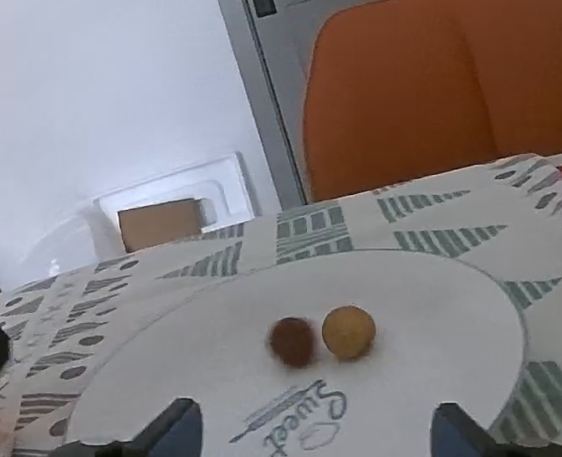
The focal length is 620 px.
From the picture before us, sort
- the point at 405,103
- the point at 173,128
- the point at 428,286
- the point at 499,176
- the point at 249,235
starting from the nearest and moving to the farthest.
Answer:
the point at 428,286
the point at 499,176
the point at 249,235
the point at 405,103
the point at 173,128

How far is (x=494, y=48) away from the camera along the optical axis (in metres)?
0.748

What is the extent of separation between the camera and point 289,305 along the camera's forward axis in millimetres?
340

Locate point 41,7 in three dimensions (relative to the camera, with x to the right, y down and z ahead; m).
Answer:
(-0.691, -0.639, 1.630)

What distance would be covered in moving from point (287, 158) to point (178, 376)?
1.461 meters

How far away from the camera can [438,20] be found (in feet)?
2.500

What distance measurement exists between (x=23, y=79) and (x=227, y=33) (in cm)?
62.2

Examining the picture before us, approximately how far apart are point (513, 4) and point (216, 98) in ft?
3.547

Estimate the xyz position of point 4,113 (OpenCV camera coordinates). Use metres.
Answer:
(-0.834, -0.353, 1.741)

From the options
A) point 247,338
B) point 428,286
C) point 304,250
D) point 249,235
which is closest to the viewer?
point 428,286

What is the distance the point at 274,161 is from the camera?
1750 mm

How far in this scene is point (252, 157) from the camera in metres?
1.763

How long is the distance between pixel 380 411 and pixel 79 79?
5.409ft

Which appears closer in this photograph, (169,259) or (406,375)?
(406,375)

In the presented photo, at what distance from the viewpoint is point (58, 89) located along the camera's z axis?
1.713m

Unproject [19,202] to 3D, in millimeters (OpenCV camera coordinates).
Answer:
(-815, -87, 1835)

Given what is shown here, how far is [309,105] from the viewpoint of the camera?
28.55 inches

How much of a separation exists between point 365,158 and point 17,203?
144.7cm

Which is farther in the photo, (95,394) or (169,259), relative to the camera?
(169,259)

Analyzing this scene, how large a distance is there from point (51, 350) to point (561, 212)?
359 millimetres

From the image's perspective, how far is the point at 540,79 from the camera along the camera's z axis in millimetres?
729

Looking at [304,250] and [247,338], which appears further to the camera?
[304,250]

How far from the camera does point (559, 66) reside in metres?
0.717
